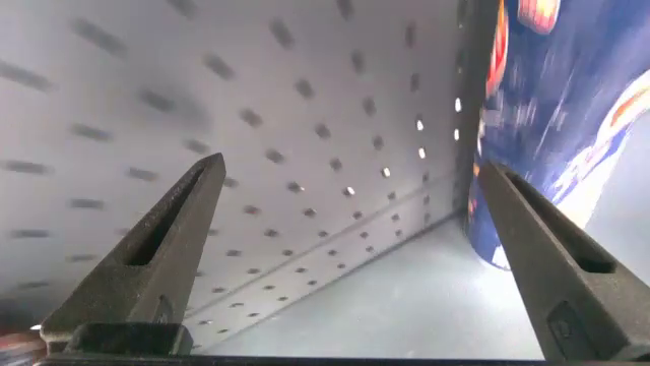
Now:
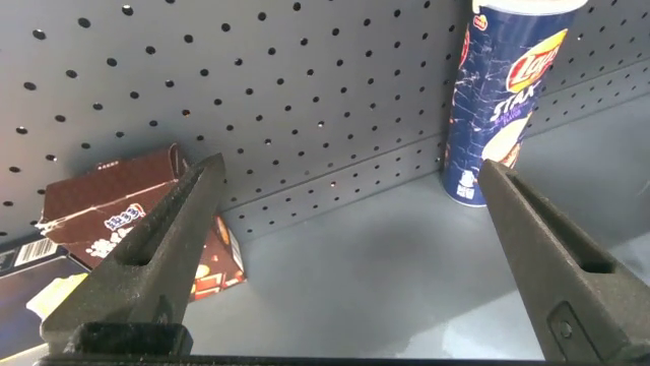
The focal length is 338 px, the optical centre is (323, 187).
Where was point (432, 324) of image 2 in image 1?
out of view
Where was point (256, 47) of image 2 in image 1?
[25, 150]
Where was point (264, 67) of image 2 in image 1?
[73, 178]
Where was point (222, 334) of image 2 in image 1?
out of view
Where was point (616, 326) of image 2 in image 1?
on the gripper
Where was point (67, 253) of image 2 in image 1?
out of view
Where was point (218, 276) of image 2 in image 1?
out of view
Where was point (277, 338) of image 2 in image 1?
out of view
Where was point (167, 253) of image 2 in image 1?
on the gripper
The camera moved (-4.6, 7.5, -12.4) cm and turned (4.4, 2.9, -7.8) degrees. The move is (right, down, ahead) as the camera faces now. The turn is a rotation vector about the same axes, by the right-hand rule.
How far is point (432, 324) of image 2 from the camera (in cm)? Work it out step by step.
In image 1: out of view, so can't triangulate
Estimated depth: about 27.7 cm
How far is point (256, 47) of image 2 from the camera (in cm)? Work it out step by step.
In image 1: (25, 150)
Lens distortion: small
Without the rotation = (25, 150) rotated by (-4.4, -2.9, 7.8) degrees = (3, 132)
Parallax in x = 3 - 256 = -253 px
Pixels from centre = 3 - 323 = -320 px
Depth = (focal length * move right - pixels from centre * move ahead) / parallax = (338 * (-4.6) - (-320) * (-12.4)) / (-253) = (-1554.8 - 3968) / (-253) = -5522.8 / (-253) = 21.8 cm
